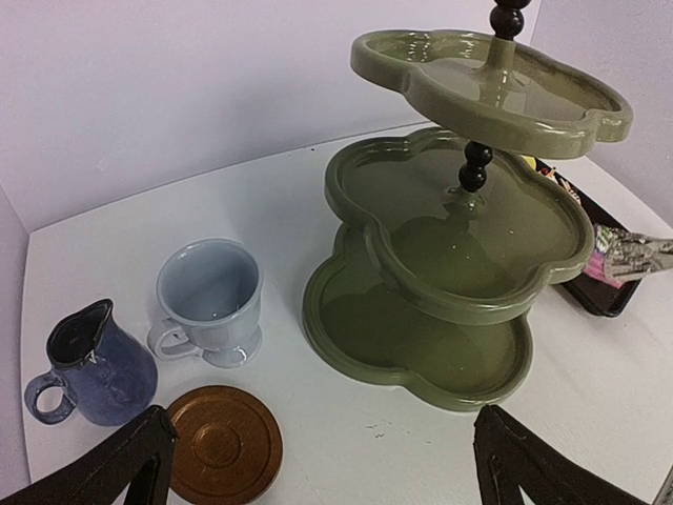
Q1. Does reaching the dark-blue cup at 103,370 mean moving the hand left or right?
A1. left

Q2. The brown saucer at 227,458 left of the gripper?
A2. yes

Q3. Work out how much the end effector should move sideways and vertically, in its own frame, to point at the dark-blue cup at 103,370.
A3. left by 17.7 cm / down by 10.2 cm

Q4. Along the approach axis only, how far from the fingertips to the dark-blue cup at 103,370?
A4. 10.8 cm

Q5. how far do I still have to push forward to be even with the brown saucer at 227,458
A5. 9.0 cm

